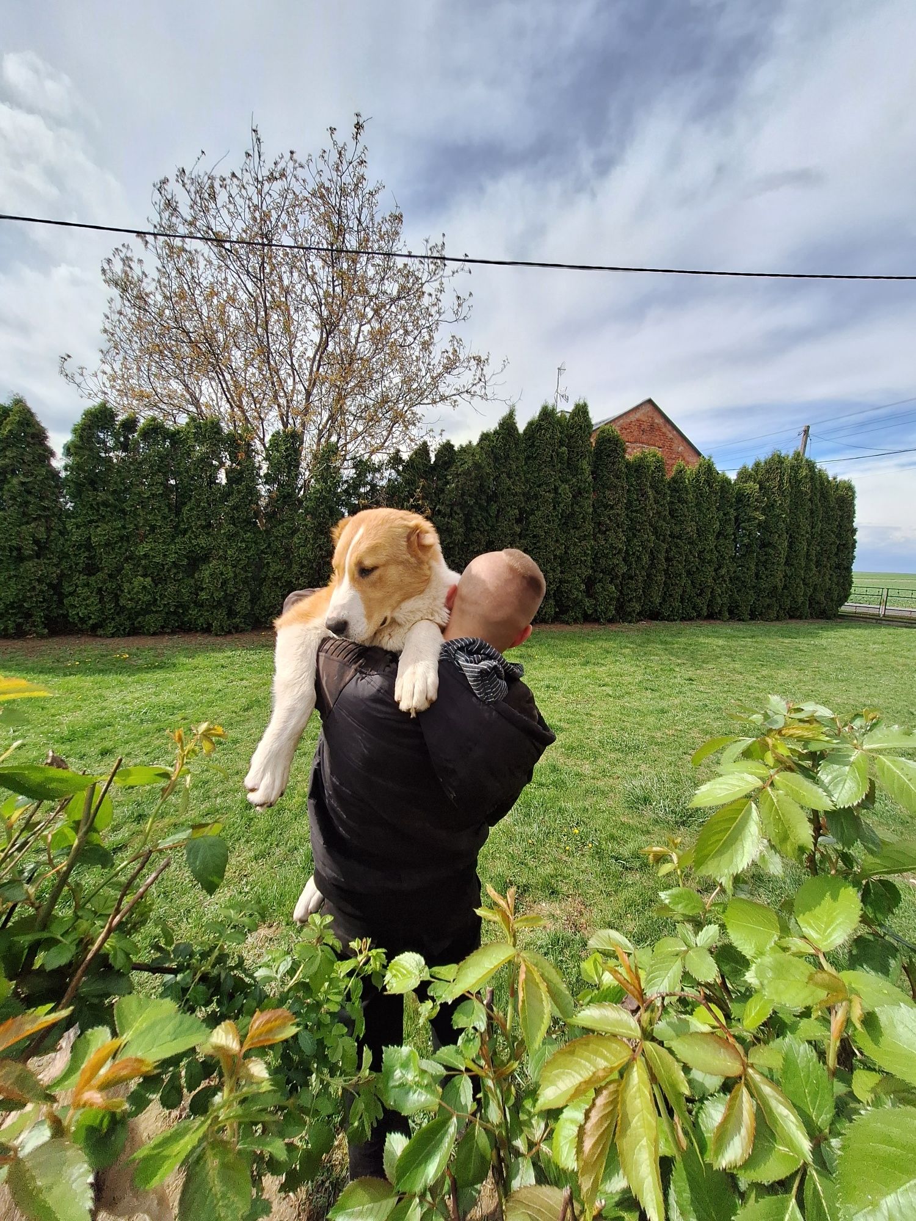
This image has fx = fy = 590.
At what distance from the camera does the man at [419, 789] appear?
It's 151 centimeters away.
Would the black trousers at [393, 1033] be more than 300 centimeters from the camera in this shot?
no
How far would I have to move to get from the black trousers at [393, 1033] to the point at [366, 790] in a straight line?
Around 85 centimeters.
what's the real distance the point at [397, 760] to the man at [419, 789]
Somewhere around 10 centimeters.
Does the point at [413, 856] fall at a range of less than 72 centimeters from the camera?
no
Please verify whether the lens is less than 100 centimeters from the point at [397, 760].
no
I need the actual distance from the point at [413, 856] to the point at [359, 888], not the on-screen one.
They're about 18 centimeters apart.
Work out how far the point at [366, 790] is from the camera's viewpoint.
Around 153 centimeters.
